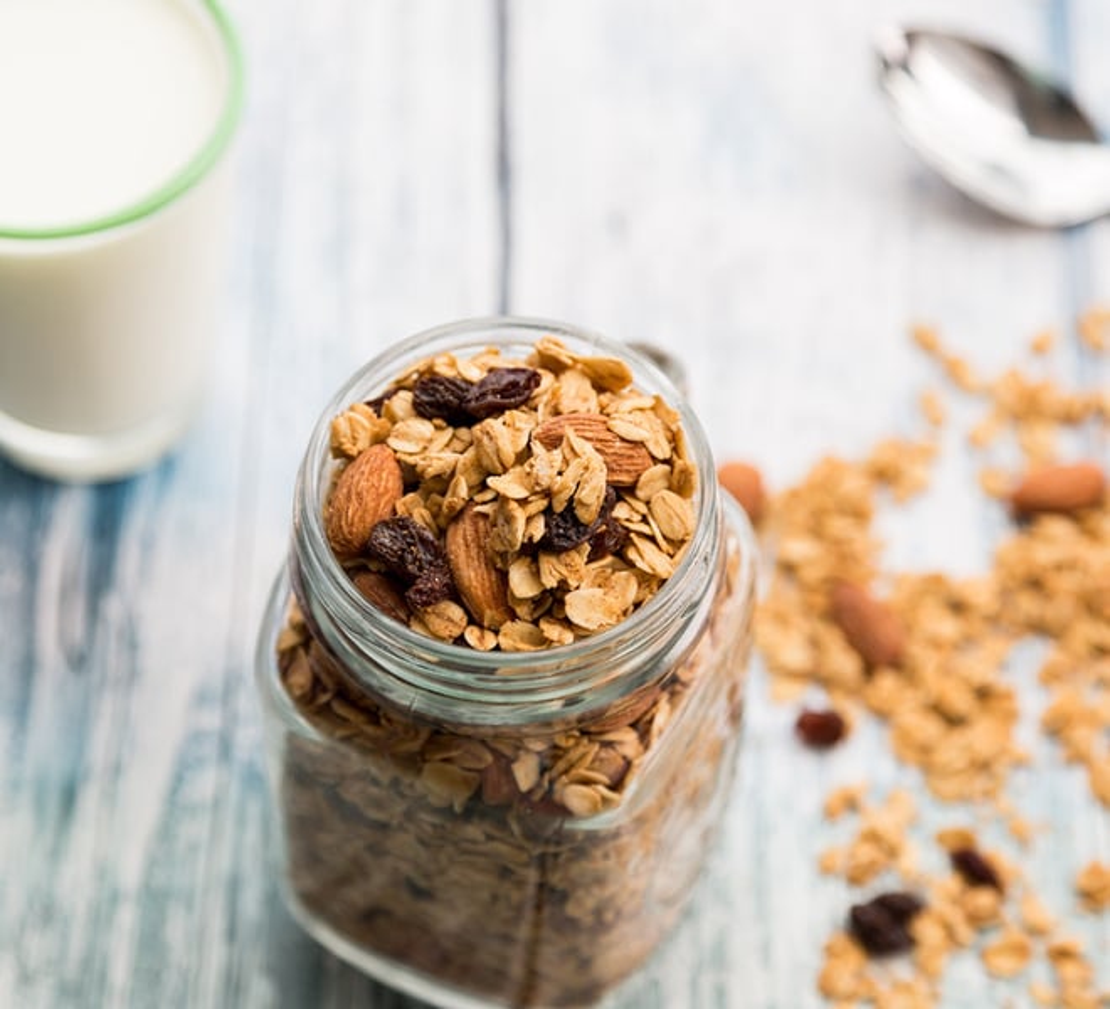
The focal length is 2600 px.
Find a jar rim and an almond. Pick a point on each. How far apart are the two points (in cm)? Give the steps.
Jar rim: pixel (500, 663), depth ≈ 41.4 cm
Almond: pixel (476, 569), depth ≈ 42.2 cm
Offset across the image ≈ 1.5 cm
Depth offset = 42.2 - 41.4 = 0.8 cm
Total distance = √(offset across the image² + depth offset²) = √(1.5² + 0.8²) = 1.7 cm
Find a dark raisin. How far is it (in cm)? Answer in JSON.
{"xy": [500, 390], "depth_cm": 43.6}
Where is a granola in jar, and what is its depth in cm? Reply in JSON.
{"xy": [507, 668], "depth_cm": 41.6}
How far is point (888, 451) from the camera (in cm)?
61.0
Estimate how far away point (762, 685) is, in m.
0.582
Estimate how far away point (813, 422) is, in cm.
62.0
